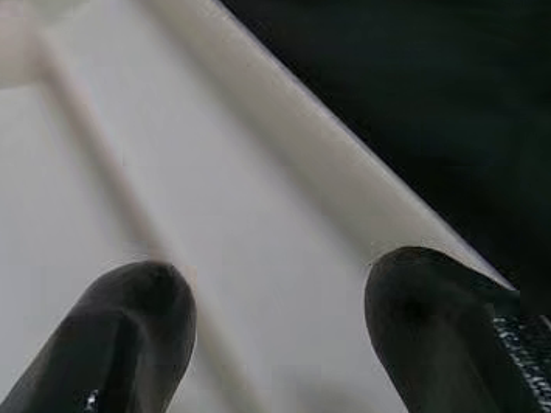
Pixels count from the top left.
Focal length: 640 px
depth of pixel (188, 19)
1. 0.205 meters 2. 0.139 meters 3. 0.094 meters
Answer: 1. 0.205 meters
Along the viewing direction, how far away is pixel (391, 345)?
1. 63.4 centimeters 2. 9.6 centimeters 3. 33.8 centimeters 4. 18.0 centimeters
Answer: 2. 9.6 centimeters
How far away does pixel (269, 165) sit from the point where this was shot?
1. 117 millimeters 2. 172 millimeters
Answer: 2. 172 millimeters
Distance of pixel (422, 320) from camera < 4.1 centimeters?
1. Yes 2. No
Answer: 2. No
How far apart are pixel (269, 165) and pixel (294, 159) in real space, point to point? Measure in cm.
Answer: 0.7 centimeters.
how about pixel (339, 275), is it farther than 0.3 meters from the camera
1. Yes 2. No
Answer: 2. No
